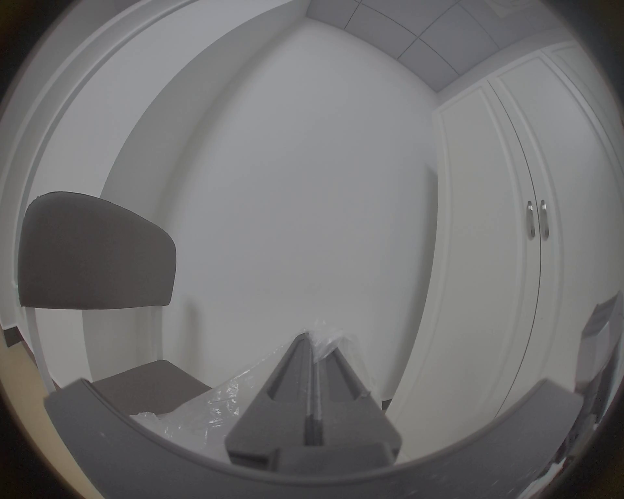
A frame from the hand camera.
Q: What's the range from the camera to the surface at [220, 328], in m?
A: approx. 0.532 meters
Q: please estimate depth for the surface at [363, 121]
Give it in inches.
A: approx. 29.9 inches
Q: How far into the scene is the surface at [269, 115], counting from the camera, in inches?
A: approx. 23.8 inches
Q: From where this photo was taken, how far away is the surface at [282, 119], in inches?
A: approx. 24.6 inches
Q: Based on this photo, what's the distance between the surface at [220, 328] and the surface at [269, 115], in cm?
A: approx. 89.6 centimeters
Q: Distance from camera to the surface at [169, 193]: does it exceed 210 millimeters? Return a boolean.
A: true
